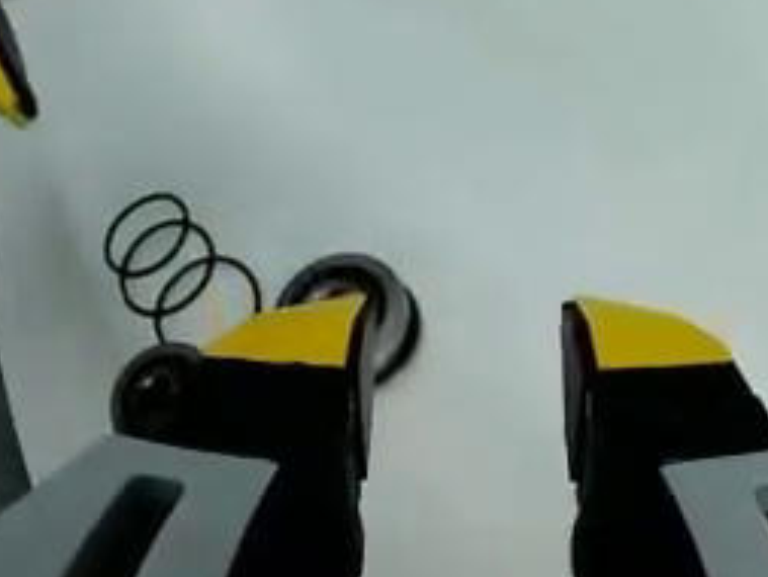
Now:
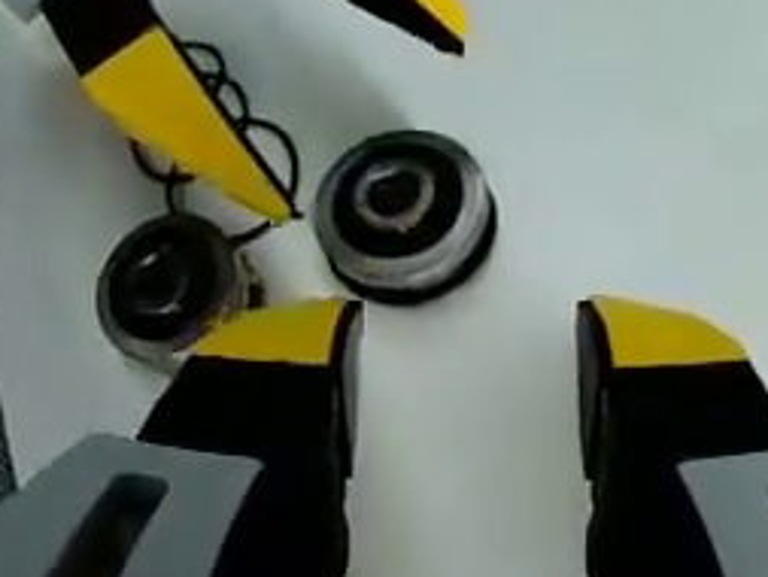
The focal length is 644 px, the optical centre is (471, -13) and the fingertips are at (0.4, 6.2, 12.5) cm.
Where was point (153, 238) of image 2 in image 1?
[149, 365]
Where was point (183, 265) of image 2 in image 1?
[176, 381]
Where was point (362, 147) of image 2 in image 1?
[309, 270]
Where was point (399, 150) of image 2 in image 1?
[339, 271]
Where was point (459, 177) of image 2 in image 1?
[385, 290]
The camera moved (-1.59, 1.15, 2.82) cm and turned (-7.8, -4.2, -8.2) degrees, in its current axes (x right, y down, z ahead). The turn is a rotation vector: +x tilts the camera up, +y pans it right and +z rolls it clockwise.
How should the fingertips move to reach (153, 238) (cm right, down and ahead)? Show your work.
In image 1: (149, 365)
Lens distortion: too large to triangulate
Depth ≈ 13.8 cm
Right of the camera ≈ -7.9 cm
Down from the camera ≈ 6.3 cm
Offset = (right, down, depth) - fingertips = (-7.9, 6.3, 13.8) - (0.4, 6.2, 12.5) = (-8.3, 0.1, 1.3) cm
If I closed now, would that point be between the fingertips? no
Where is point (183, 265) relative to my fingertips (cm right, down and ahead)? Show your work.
In image 1: (176, 381)
Lens distortion: too large to triangulate
Depth ≈ 13.1 cm
Right of the camera ≈ -6.8 cm
Down from the camera ≈ 6.6 cm
Offset = (right, down, depth) - fingertips = (-6.8, 6.6, 13.1) - (0.4, 6.2, 12.5) = (-7.2, 0.4, 0.6) cm
If I closed now, would that point be between the fingertips? no
